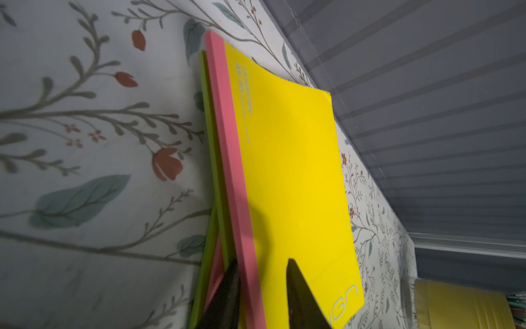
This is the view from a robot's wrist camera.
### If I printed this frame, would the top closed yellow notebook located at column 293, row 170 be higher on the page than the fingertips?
yes

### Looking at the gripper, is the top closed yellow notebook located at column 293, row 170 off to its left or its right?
right

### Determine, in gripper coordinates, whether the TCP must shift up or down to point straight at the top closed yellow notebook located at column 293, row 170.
up

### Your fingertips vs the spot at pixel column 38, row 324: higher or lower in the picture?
higher

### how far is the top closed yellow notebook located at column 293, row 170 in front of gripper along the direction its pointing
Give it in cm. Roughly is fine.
around 6 cm

